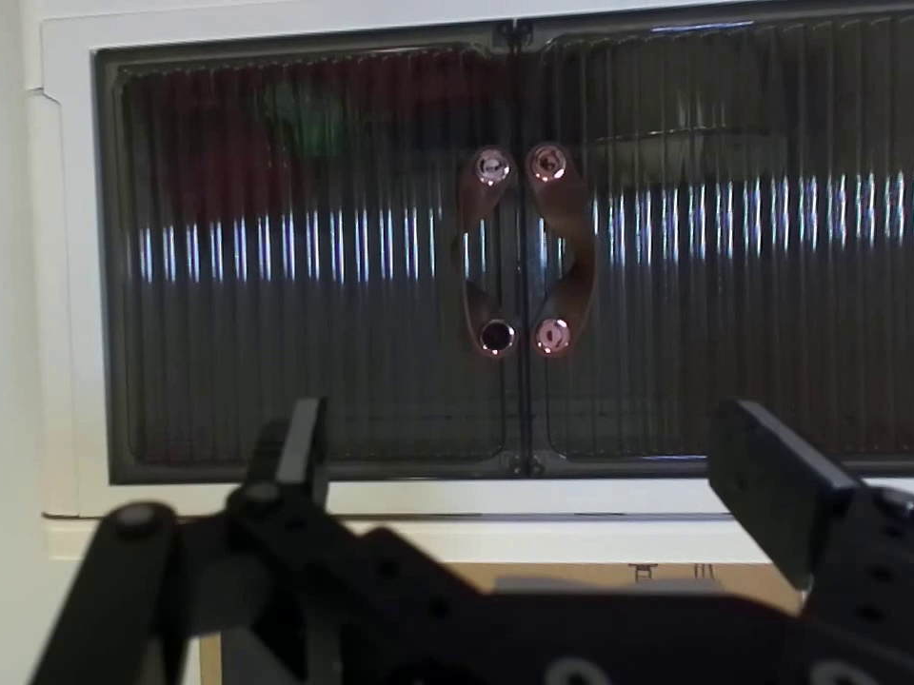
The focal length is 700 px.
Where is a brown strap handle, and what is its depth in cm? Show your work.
Position in the image: (555, 179)
Opposite edges: (557, 145), (567, 351)
Apparent span = sqrt((567 - 557)**2 + (351 - 145)**2) = 206 px
True span ~ 9.4 cm
Distance = focal length * true span / apparent span = 700 * 9.4 / 206 = 31.9 cm
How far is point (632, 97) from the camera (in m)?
0.319
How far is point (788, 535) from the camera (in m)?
0.132
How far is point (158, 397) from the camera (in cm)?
34.4
